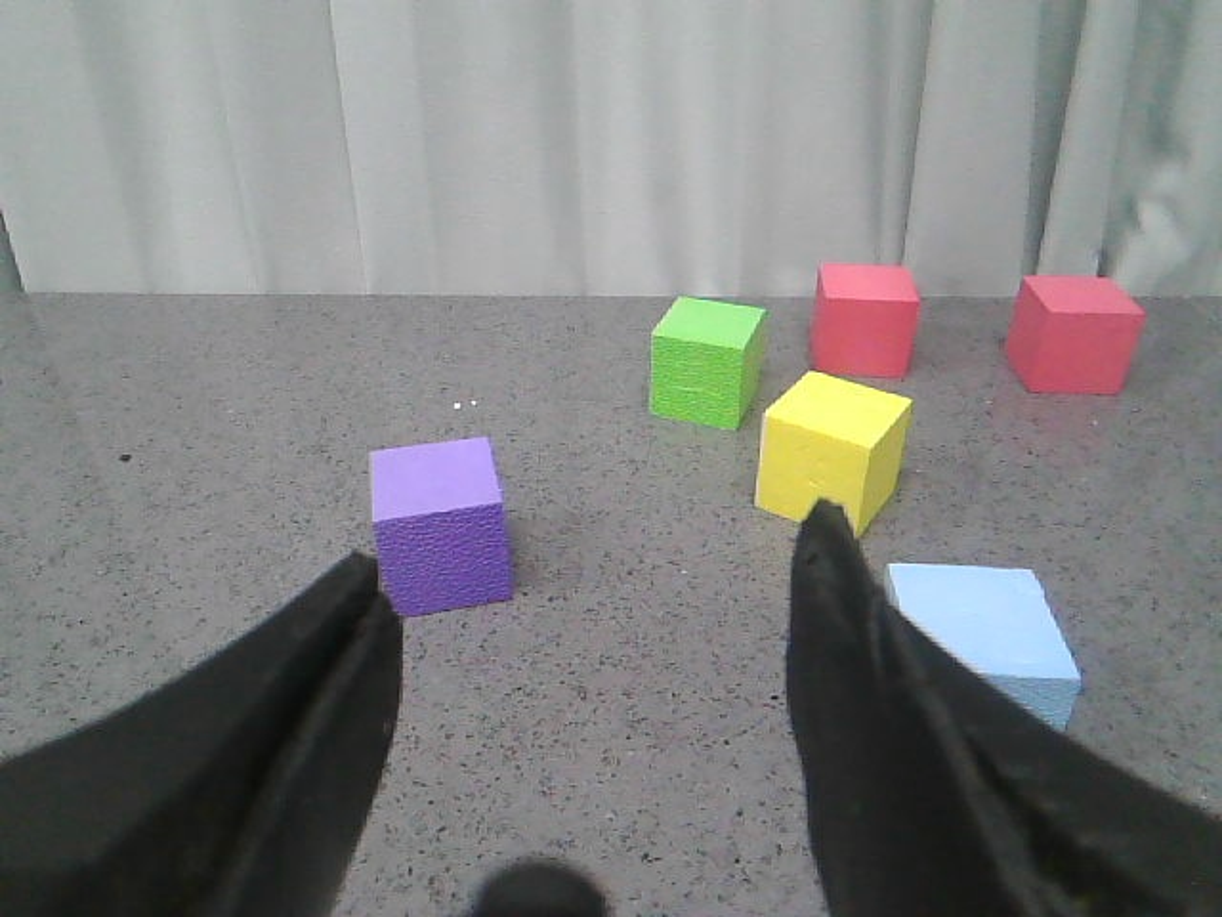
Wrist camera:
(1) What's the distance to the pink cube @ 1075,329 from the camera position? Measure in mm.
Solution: It's 615 millimetres away.
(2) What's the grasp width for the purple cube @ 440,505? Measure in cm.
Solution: 6.0 centimetres, roughly.
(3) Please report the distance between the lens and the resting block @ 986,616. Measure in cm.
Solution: The resting block @ 986,616 sits about 37.3 centimetres away.
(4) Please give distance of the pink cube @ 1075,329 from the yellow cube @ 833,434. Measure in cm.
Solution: That's roughly 24.0 centimetres.
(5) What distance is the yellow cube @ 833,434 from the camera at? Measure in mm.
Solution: Maybe 482 millimetres.
